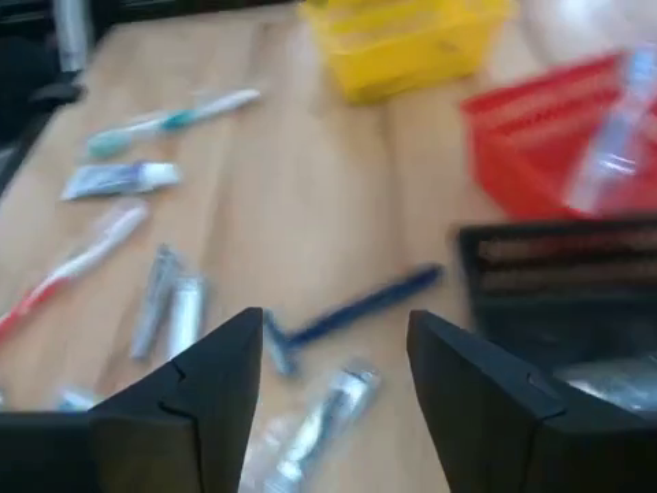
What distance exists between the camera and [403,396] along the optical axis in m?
0.234

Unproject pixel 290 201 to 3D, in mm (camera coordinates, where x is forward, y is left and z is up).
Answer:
(329, 28, 33)

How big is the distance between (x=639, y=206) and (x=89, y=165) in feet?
1.313

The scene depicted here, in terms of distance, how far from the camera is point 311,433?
8.67 inches

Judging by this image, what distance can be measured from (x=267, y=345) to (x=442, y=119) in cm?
23.7

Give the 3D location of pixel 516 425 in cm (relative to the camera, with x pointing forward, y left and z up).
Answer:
(6.4, -2.6, -2.5)

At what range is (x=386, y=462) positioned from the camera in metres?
0.215

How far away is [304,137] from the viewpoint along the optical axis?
375 millimetres

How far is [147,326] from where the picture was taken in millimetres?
262

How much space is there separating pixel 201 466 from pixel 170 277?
0.782ft

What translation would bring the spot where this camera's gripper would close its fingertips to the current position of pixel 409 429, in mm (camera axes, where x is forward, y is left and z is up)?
(114, -36, -72)

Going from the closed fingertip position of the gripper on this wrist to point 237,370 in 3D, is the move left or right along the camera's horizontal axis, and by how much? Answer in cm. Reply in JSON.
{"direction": "left", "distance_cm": 2.0}

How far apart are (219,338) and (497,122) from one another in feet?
0.922

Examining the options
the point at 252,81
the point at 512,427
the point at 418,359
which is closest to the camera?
the point at 512,427

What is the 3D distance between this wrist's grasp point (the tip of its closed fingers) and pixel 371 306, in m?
0.159

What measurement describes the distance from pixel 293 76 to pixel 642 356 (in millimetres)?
359

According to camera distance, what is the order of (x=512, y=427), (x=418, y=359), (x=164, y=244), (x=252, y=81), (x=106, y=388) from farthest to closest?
(x=252, y=81) → (x=164, y=244) → (x=106, y=388) → (x=418, y=359) → (x=512, y=427)

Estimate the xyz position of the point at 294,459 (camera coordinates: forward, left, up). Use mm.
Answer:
(214, 16, -103)

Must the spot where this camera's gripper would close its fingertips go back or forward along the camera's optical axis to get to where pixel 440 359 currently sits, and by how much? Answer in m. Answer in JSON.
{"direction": "back", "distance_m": 0.022}

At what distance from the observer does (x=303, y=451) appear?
216mm

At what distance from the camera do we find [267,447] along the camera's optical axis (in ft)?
0.729

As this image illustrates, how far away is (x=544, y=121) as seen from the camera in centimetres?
32.4

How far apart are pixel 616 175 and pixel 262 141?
0.829 ft

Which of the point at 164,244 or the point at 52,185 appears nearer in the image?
the point at 164,244

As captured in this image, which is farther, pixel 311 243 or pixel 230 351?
pixel 311 243

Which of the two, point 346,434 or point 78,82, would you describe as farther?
point 78,82

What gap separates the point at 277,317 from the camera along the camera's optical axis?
27.0 cm
